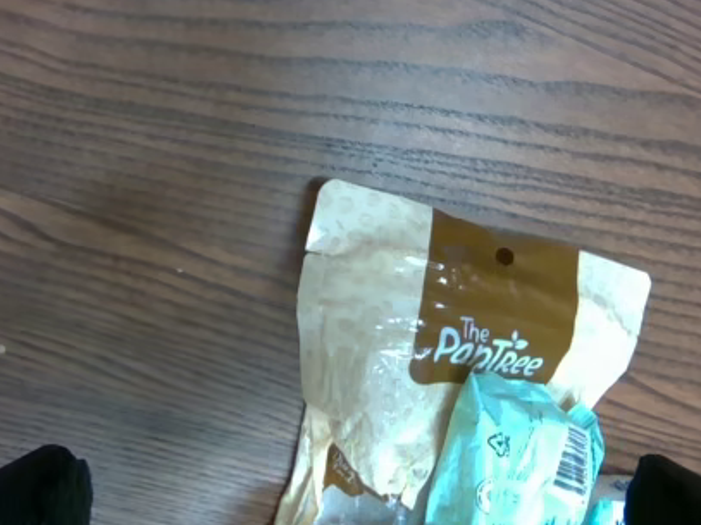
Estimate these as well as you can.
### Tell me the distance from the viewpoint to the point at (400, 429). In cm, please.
19.6

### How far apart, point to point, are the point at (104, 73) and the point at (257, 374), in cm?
12.8

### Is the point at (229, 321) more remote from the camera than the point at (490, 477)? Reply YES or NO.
YES

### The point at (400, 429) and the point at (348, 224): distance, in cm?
7.5

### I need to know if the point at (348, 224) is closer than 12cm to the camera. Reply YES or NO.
NO

